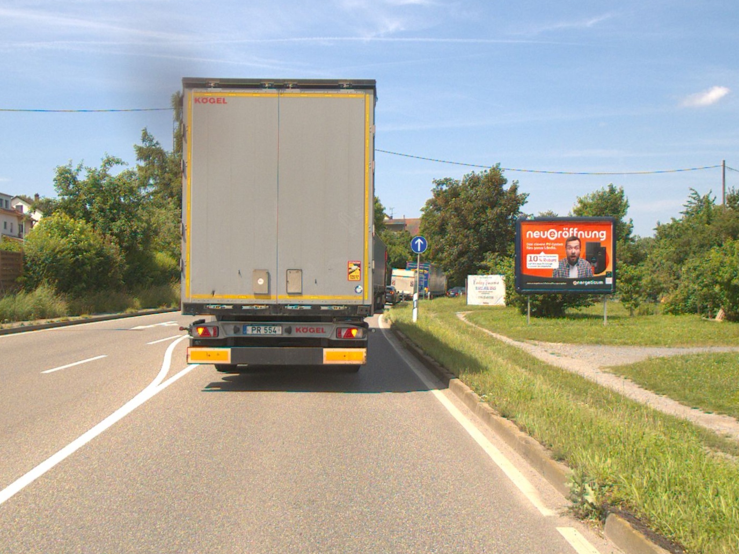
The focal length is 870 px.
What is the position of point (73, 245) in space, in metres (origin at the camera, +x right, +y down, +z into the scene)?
(-10.39, -1.05, 29.97)

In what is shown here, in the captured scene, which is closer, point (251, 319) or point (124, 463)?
point (124, 463)

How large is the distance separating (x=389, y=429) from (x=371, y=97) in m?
4.50

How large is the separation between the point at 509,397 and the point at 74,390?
5.73 m

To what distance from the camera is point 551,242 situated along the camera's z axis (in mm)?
33899

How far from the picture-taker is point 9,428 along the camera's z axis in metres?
8.54

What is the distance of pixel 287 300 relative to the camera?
1138 cm

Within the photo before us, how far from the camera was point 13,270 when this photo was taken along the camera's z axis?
27060 mm

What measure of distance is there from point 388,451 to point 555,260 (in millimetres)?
27240

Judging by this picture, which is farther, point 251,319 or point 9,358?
point 9,358

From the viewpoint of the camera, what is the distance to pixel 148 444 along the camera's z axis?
7809 mm

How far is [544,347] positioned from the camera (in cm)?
2545

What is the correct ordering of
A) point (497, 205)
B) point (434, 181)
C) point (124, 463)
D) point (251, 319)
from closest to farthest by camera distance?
point (124, 463), point (251, 319), point (497, 205), point (434, 181)

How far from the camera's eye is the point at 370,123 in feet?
37.3

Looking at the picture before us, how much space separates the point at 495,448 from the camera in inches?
308

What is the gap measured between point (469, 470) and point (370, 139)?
17.9 ft

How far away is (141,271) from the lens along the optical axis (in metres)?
39.1

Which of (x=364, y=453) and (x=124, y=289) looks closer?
(x=364, y=453)

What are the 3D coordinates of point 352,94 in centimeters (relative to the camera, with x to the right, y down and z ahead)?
(-22, -228, 1132)

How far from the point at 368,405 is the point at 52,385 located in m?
4.62

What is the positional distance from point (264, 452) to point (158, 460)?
0.96 m

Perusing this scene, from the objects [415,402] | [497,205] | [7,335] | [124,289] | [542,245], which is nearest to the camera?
[415,402]

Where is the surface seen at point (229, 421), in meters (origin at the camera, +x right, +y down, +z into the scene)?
(-1.47, 1.46, 9.07)
